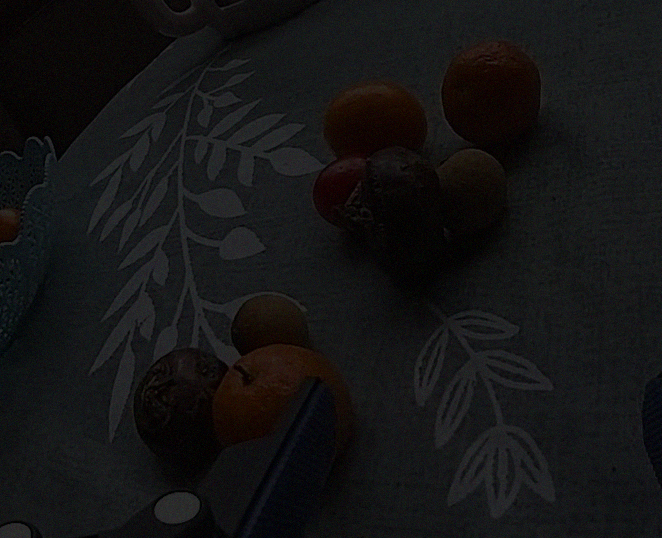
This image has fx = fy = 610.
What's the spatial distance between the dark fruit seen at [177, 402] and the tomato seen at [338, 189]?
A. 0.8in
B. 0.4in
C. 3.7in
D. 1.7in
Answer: C
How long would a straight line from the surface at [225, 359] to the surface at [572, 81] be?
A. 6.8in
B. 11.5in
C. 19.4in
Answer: A
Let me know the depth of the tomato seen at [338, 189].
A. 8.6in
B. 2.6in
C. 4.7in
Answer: A
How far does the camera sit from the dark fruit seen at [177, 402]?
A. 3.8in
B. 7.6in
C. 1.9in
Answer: B
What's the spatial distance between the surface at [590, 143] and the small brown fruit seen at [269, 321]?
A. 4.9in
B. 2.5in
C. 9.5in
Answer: A
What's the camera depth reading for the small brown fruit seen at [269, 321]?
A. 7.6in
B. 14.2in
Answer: A
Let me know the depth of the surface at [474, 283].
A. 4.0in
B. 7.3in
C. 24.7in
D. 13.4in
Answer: B
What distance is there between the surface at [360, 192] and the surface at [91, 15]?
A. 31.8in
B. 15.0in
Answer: A
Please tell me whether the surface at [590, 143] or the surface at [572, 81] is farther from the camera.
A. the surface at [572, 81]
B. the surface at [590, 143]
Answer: A
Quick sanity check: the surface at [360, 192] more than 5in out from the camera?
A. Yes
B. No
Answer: A
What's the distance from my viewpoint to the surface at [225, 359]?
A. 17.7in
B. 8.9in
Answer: B
